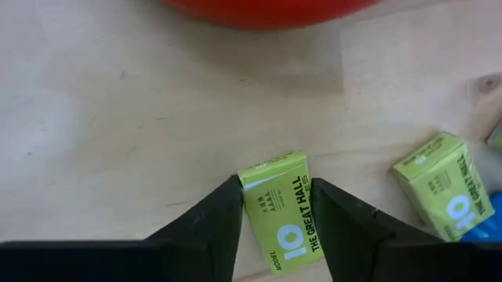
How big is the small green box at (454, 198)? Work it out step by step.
Real size ≈ 4.9 cm
Edge pixels: (422, 146), (472, 227)
Size in pixels = √((472 - 422)² + (227 - 146)²) = 95 px
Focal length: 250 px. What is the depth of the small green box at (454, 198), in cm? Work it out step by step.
Distance = focal length · real size / size in pixels = 250 · 4.9 / 95 = 12.9 cm
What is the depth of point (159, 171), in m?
0.11
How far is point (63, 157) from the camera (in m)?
0.10
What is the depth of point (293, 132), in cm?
11.6
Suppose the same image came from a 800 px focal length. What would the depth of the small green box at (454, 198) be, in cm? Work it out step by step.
Distance = focal length · real size / size in pixels = 800 · 4.9 / 95 = 41.3 cm
